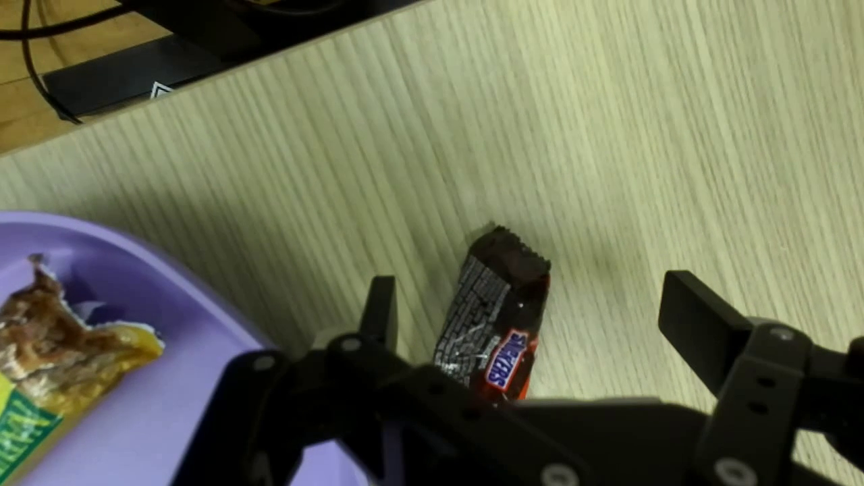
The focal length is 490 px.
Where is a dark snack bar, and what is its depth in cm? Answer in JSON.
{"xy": [487, 343], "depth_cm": 16.5}
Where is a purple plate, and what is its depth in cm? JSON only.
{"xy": [124, 446], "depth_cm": 18.4}
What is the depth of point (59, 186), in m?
0.168
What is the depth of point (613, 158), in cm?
18.2
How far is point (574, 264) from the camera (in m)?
0.187
